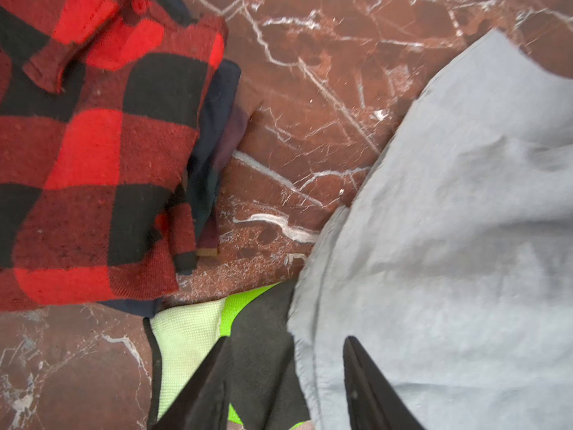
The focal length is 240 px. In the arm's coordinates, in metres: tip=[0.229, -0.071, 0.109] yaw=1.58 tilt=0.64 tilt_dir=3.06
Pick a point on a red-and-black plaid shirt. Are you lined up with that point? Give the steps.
Red-and-black plaid shirt: pixel (78, 81)
Going straight down, the gripper lands at: (278, 308)
Offset right in the picture ~ -0.118 m
Offset up in the picture ~ 0.130 m
Picture right, in the arm's axes = (cos(yaw), sin(yaw)) = (cos(1.58), sin(1.58)) = (-0.009, 1.000)
Picture up, in the arm's axes = (-sin(yaw), cos(yaw)) = (-1.000, -0.009)
Move = offset right * picture right + offset up * picture up = -0.118 * (-0.009, 1.000) + 0.130 * (-1.000, -0.009) = (-0.129, -0.119) m
Goal = tip + move = (0.229, -0.071) + (-0.129, -0.119) = (0.100, -0.190) m
Distance to move = sqrt((-0.129)**2 + (-0.119)**2) = 0.176 m
Lined up (within 0.02 m)? 0.176 >= 0.02, so no
